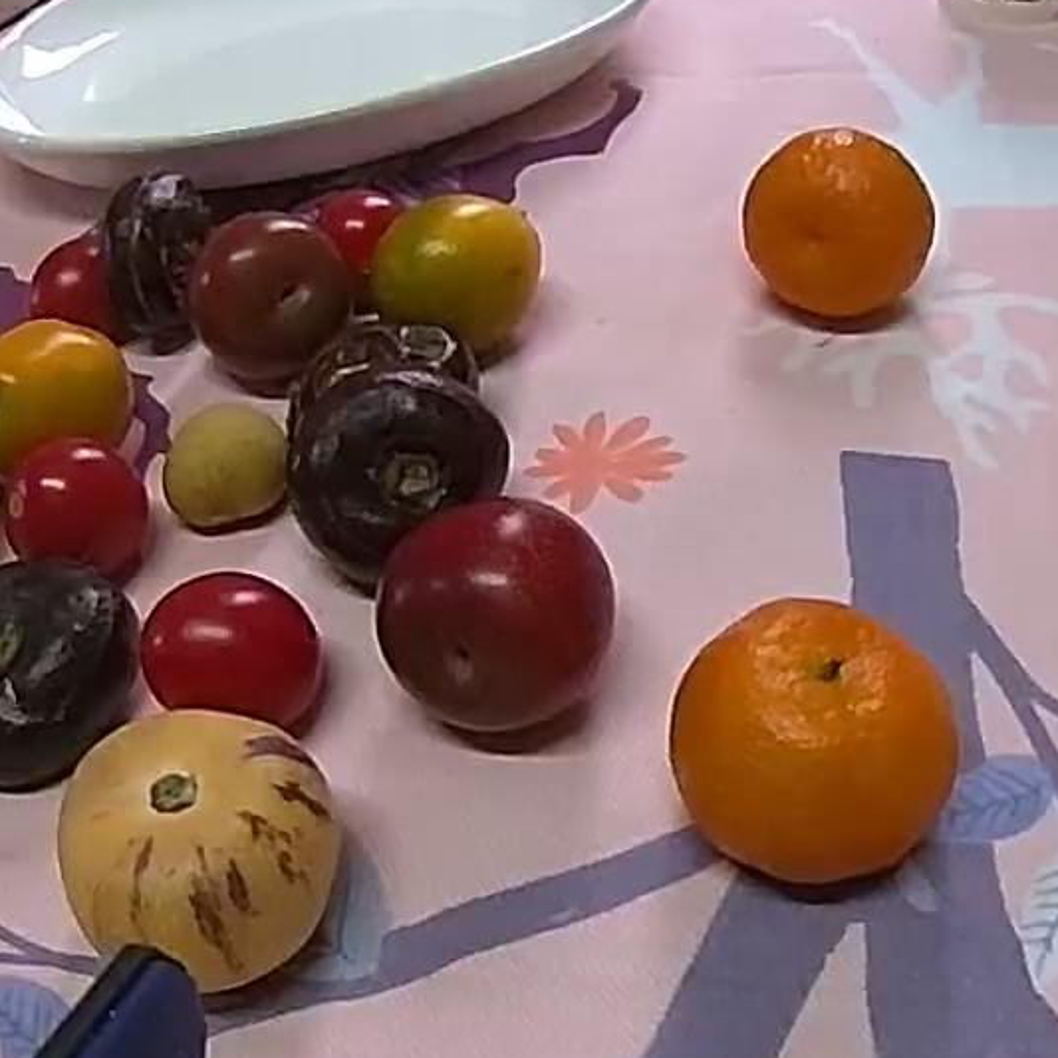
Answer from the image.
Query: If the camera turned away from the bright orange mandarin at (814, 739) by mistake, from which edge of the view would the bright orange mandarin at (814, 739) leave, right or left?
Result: Right
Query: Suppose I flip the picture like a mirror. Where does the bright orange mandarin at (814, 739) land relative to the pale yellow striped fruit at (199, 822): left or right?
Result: Left
